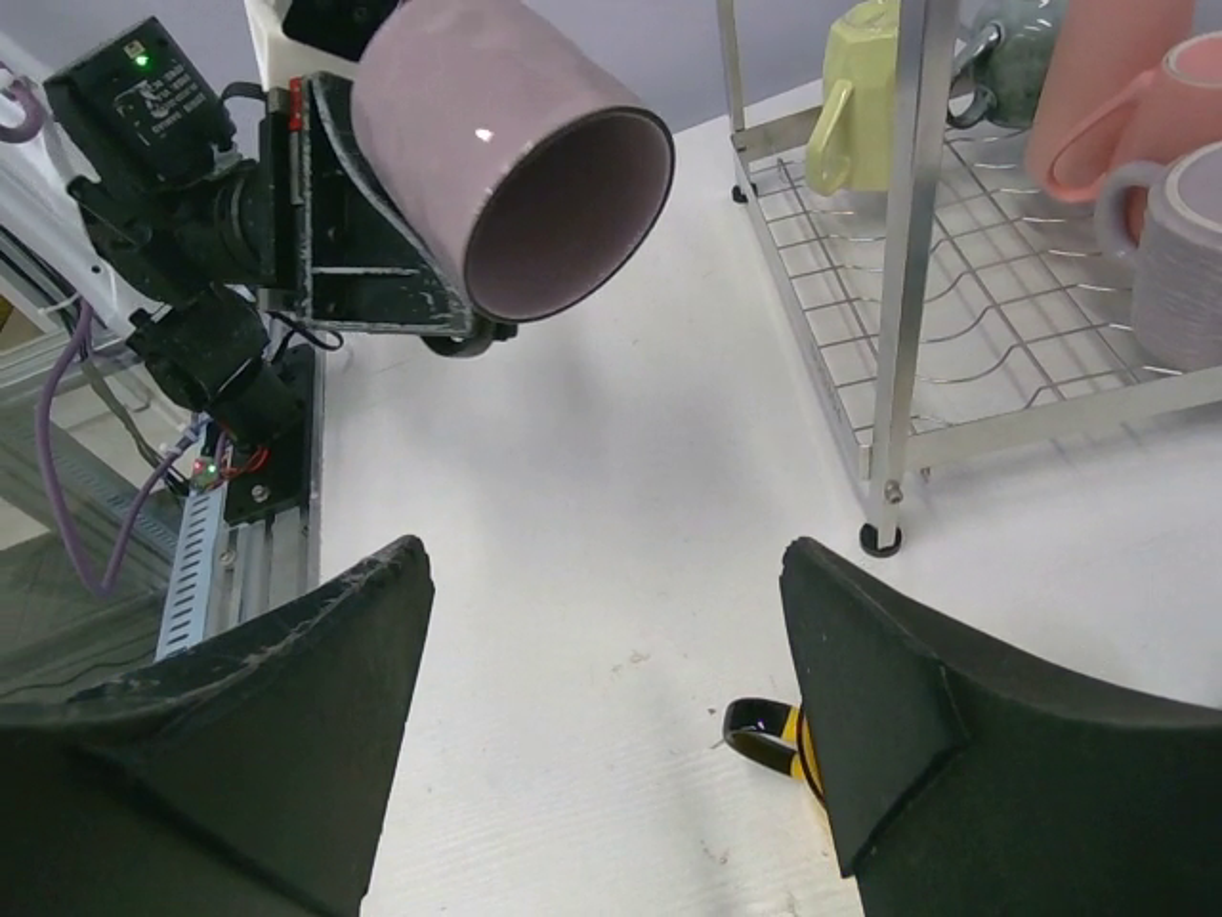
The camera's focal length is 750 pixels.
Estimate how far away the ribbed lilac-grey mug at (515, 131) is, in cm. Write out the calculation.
Real span ≈ 7.9 cm
Endpoints: (417, 230), (587, 60)
Apparent span = √((587 - 417)² + (230 - 60)²) = 240 px
Distance from the camera = focal length × real span / apparent span = 750 × 7.9 / 240 = 24.7 cm
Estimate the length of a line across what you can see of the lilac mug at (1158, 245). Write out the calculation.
Real span ≈ 10.2 cm
Endpoints: (1158, 165), (1158, 358)
Apparent span = 358 - 165 = 193 px
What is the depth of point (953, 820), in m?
0.08
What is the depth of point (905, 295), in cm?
27.9
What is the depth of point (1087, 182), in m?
0.47
